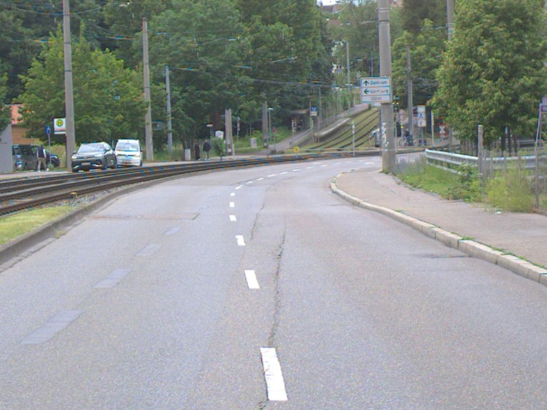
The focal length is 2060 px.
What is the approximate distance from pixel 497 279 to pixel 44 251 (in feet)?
25.1

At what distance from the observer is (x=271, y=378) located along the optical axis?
1307cm

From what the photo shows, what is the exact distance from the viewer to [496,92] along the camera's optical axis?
58.9 m

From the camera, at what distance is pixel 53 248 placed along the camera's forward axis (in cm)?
2868

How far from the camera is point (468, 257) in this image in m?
26.1

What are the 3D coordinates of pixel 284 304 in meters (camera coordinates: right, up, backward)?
(0.10, -0.90, -18.81)

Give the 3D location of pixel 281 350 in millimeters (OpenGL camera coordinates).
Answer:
(52, -1036, -14842)

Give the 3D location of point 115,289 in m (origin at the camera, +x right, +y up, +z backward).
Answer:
(-1.57, -0.84, -20.53)

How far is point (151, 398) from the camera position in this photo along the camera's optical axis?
40.0ft

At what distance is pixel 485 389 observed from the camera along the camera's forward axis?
12.7m

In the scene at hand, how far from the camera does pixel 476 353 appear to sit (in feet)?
48.3

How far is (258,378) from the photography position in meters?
13.1

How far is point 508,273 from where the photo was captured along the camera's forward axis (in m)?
23.3

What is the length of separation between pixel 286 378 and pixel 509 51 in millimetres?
45523

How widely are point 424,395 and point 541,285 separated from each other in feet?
29.8

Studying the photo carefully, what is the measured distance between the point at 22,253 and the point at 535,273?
21.8 feet
